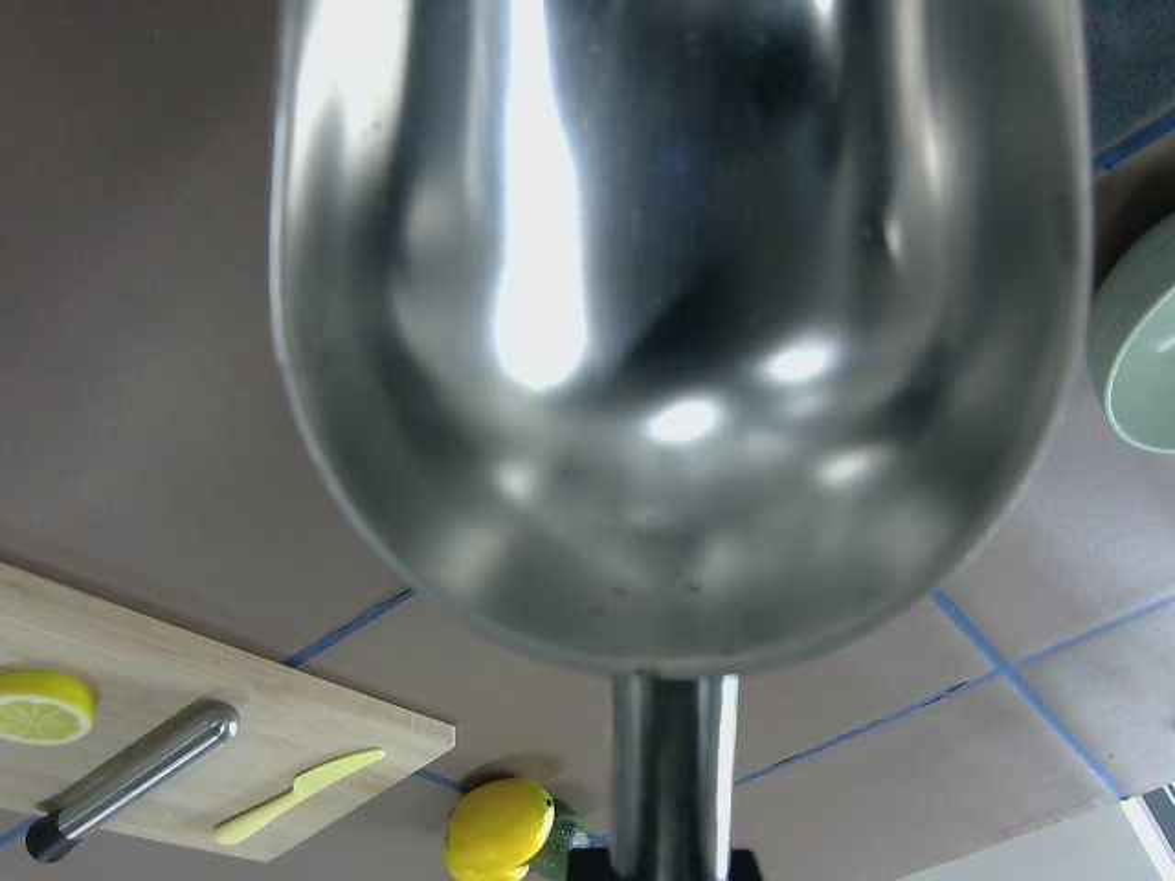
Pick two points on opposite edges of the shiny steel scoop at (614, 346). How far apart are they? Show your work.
True size ≈ 12.5 cm
Edge pixels: (278, 346), (1073, 346)
Size in the image = 1073 - 278 = 795 px
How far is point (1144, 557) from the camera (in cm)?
56.7
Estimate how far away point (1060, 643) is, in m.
0.638
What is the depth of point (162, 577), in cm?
46.3
